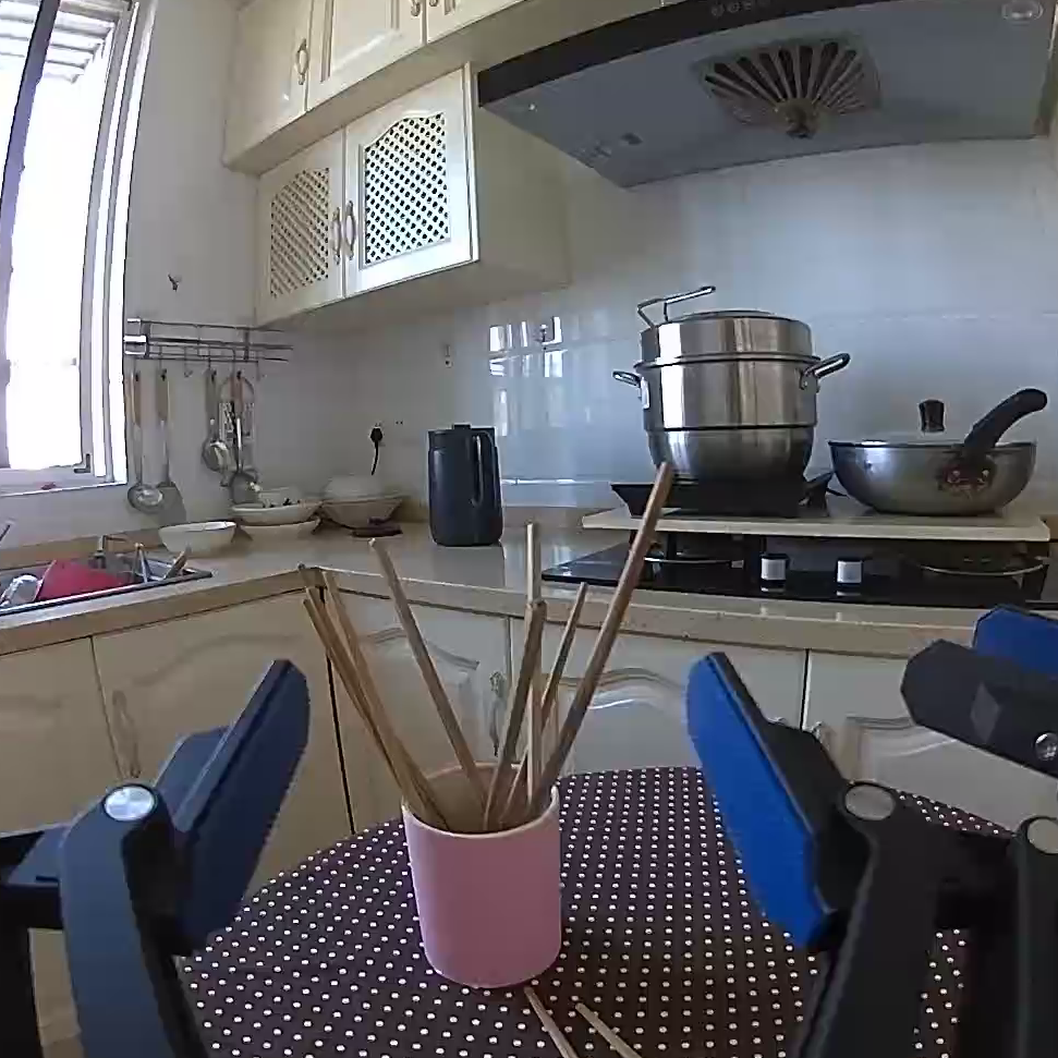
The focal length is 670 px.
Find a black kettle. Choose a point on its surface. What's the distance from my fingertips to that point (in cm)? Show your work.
Where the fingertips would meet: pixel (493, 671), depth ≈ 13.1 cm
Black kettle: pixel (466, 486), depth ≈ 126.1 cm
Ahead = object depth - fingertip depth = 126.1 - 13.1 = 113.0 cm
Right of the fingertips ≈ -5.2 cm
Down from the fingertips ≈ -5.3 cm
Distance = sqrt(ahead^2 + right^2 + down^2) = sqrt(113.0^2 + (-5.2)^2 + (-5.3)^2) = 113.2 cm
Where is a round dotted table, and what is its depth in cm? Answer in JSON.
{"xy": [324, 1044], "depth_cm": 24.7}
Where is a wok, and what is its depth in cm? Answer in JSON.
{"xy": [937, 470], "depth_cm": 67.5}
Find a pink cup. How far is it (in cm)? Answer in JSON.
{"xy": [483, 890], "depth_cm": 28.3}
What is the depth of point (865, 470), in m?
0.777
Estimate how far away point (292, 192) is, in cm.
152.4
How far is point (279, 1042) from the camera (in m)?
0.244
